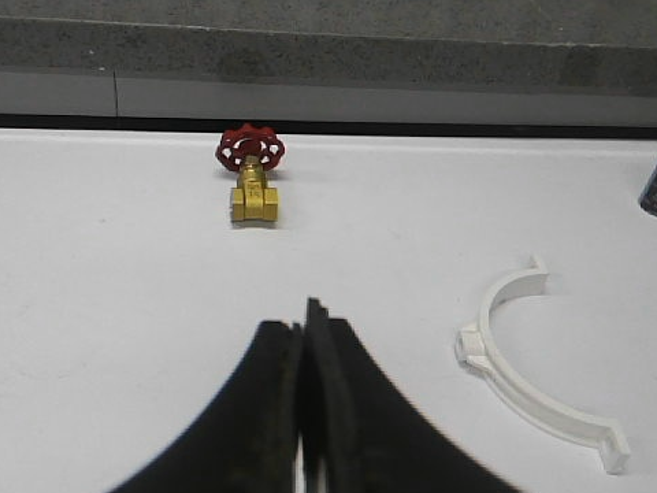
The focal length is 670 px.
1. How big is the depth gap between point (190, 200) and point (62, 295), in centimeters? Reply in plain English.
The range offset of point (190, 200) beyond point (62, 295) is 8.4 cm.
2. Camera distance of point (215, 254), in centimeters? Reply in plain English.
Point (215, 254) lies at roughly 46.2 cm from the camera.
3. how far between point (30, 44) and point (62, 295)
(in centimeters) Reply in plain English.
The 3D distance between point (30, 44) and point (62, 295) comes to 20.5 cm.
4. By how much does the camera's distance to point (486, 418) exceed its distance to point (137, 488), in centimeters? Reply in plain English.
Along the depth axis, point (486, 418) lies beyond point (137, 488) by 32.4 cm.
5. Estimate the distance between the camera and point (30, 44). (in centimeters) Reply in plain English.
Relative to the camera, point (30, 44) sits at a depth of 49.1 cm.
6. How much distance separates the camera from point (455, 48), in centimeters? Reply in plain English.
Seen from the camera, point (455, 48) lies at a depth of 53.7 cm.
